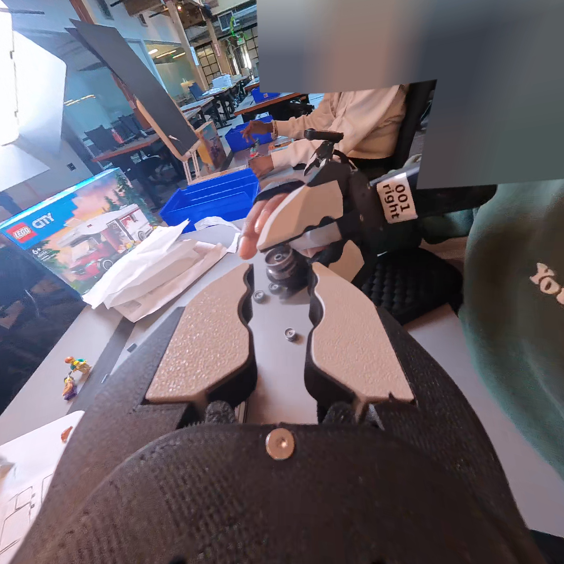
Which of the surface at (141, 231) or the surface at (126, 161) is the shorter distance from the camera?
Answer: the surface at (141, 231)
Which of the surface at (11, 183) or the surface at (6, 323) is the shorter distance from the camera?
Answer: the surface at (11, 183)
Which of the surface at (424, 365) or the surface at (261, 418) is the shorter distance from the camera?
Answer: the surface at (424, 365)
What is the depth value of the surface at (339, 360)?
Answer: 0.072 metres
